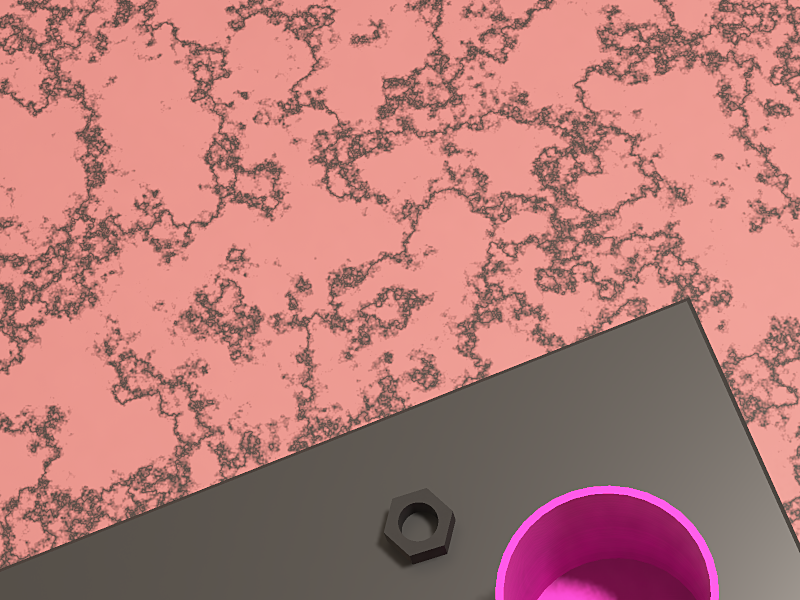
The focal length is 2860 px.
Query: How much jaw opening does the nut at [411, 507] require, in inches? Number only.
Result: 1.1
